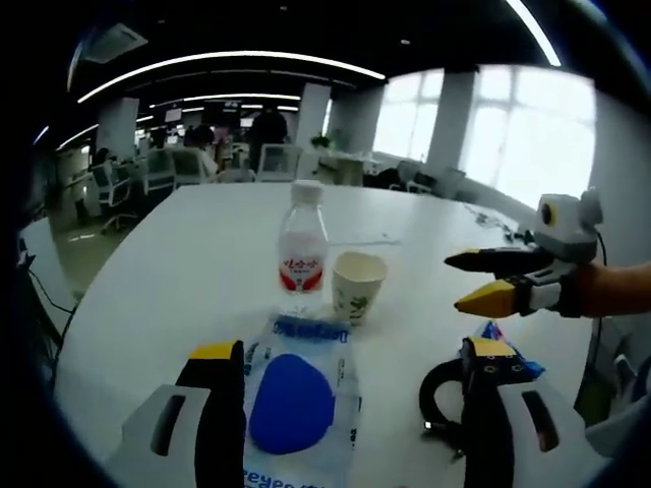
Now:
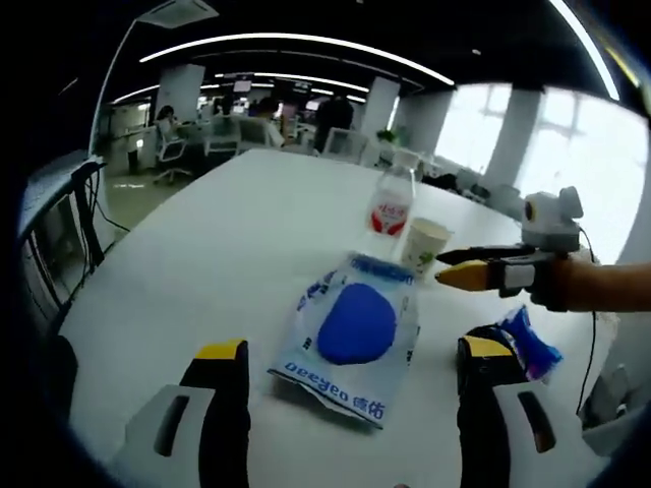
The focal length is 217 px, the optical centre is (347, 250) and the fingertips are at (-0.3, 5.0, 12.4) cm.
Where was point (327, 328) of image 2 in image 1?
[257, 418]
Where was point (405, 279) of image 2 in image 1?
[338, 335]
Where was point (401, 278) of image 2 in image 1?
[333, 335]
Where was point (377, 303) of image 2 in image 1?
[309, 375]
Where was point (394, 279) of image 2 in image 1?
[325, 338]
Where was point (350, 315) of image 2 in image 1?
[281, 395]
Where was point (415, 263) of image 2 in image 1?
[348, 311]
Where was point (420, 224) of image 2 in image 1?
[344, 265]
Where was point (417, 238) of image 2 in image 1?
[342, 285]
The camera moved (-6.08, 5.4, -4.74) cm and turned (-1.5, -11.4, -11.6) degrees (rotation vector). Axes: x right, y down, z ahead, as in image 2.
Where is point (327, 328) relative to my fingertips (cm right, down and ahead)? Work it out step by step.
Same point in image 1: (257, 418)
Lens distortion: too large to triangulate
Depth by eye ≈ 20.2 cm
Right of the camera ≈ -2.0 cm
Down from the camera ≈ 7.7 cm
Offset = (right, down, depth) − fingertips = (-2.0, 7.7, 20.2) − (-0.3, 5.0, 12.4) = (-1.7, 2.7, 7.8) cm
Between the fingers? no
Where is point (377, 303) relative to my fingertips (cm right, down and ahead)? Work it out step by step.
Same point in image 1: (309, 375)
Lens distortion: too large to triangulate
Depth by eye ≈ 24.8 cm
Right of the camera ≈ 3.6 cm
Down from the camera ≈ 6.2 cm
Offset = (right, down, depth) − fingertips = (3.6, 6.2, 24.8) − (-0.3, 5.0, 12.4) = (3.9, 1.2, 12.4) cm
Between the fingers? no
